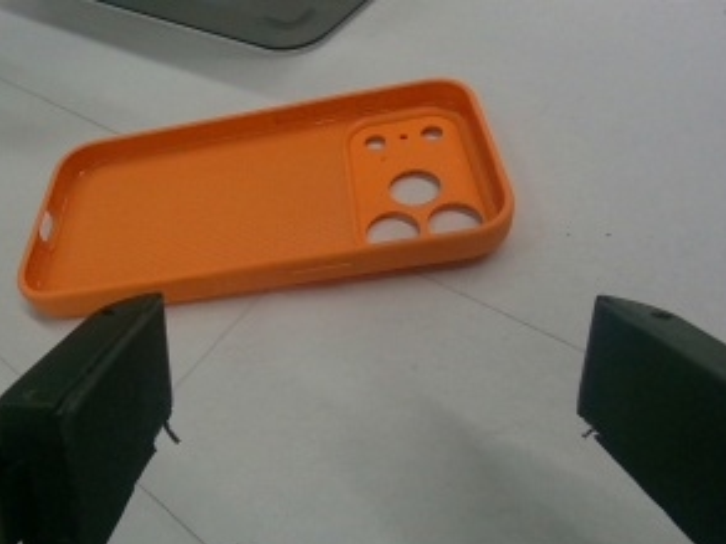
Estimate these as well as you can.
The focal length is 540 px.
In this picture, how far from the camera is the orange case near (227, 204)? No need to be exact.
19 cm, roughly.

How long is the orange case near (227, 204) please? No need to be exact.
Somewhere around 16 cm.

